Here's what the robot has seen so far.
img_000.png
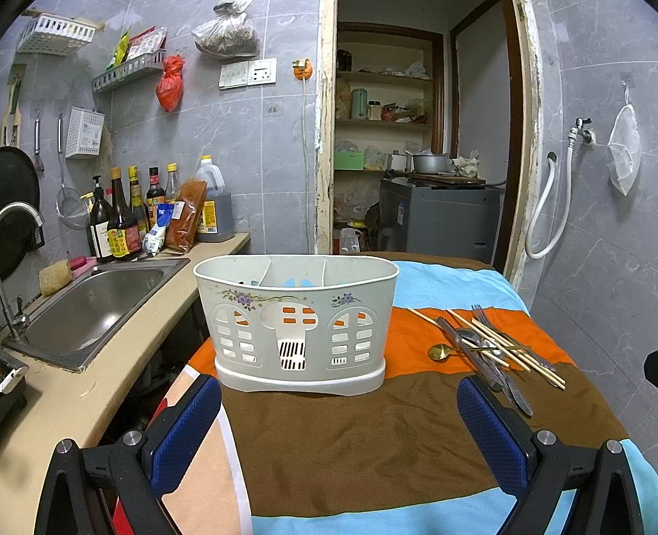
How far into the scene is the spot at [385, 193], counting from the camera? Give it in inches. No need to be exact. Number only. 61
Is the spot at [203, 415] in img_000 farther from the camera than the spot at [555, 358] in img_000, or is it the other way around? spot at [555, 358] in img_000
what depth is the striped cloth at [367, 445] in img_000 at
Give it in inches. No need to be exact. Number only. 8
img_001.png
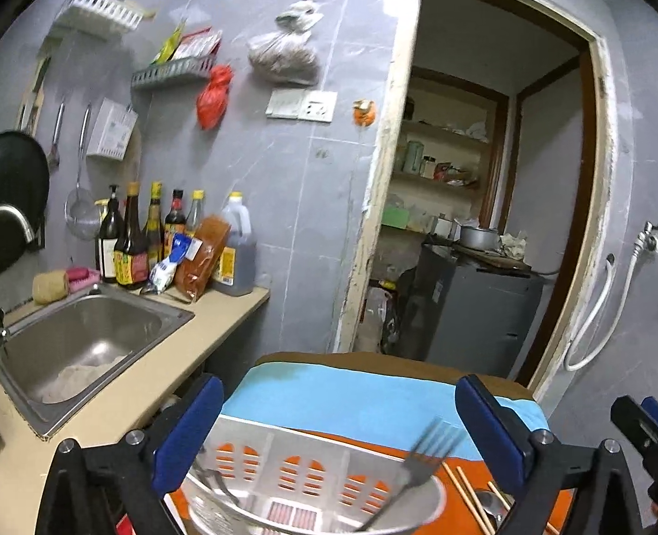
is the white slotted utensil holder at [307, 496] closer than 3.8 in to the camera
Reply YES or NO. NO
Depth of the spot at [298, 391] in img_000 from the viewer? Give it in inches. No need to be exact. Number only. 11
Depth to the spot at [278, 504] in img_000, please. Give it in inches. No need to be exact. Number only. 6
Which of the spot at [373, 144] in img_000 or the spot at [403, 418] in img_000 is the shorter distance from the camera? spot at [403, 418] in img_000
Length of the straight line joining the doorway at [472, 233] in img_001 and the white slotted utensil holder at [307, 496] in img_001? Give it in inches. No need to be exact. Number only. 55
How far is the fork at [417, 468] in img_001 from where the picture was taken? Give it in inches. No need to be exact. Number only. 6
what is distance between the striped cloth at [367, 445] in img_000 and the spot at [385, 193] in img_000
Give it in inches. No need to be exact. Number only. 58
